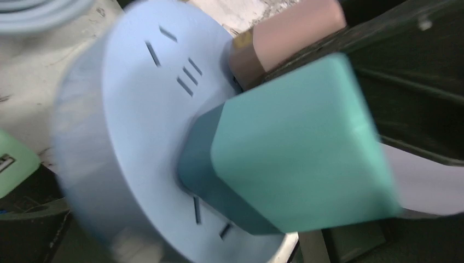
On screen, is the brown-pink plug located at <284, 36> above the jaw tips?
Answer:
yes
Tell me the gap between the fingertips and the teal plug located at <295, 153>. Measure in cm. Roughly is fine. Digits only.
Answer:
11
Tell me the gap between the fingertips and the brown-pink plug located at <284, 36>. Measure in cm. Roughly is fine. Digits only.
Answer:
9
